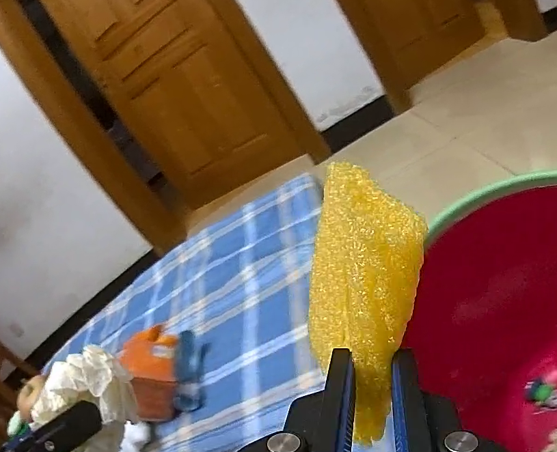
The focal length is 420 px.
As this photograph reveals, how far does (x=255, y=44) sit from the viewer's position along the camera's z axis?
169.6 cm

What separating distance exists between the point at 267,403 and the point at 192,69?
1.97m

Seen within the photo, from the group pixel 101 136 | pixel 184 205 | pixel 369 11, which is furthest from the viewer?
pixel 184 205

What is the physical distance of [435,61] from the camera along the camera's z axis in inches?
82.31

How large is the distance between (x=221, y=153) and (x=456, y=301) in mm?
1994

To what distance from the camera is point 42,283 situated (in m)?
2.06

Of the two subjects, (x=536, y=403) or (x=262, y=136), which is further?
(x=262, y=136)

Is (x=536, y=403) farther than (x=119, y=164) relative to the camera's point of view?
No

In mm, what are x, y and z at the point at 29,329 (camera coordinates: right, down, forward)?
(-1551, 573, 2188)

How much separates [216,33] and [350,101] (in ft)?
2.36

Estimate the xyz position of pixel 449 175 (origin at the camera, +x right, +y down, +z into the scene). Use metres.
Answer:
(0.559, -0.175, 1.312)

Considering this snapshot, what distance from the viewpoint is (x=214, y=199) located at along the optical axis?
7.824 feet

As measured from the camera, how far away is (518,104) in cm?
139.5

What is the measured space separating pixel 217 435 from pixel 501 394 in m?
0.31

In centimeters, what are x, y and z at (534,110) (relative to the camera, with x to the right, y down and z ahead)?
(91.0, -44.7, 130.3)

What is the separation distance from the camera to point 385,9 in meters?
1.91

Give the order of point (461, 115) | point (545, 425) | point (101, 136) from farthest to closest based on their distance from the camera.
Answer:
point (101, 136) > point (461, 115) > point (545, 425)

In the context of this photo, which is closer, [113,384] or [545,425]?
[113,384]

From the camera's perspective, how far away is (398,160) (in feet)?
5.16

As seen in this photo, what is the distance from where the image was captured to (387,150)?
1683 millimetres

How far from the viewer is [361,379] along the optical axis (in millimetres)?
111

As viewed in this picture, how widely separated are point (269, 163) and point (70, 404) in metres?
2.05

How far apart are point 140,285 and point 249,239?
0.648 ft
